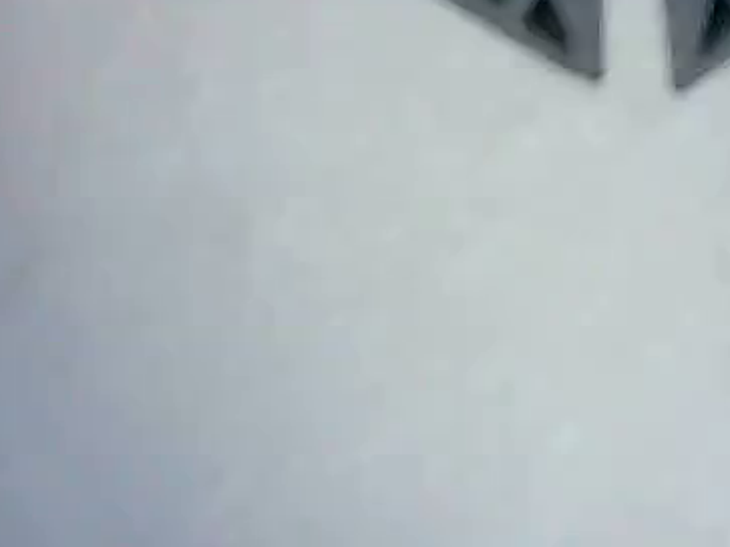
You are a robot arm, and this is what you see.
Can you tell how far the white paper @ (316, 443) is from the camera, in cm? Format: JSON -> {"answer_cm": 17.2}
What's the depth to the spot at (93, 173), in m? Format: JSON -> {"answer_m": 0.189}
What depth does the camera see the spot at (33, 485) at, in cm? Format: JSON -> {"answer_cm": 16.5}
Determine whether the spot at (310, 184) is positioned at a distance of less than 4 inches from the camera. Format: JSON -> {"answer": false}
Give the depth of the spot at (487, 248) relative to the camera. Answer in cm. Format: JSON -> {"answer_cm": 18.9}
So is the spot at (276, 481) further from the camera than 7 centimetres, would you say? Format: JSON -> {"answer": true}
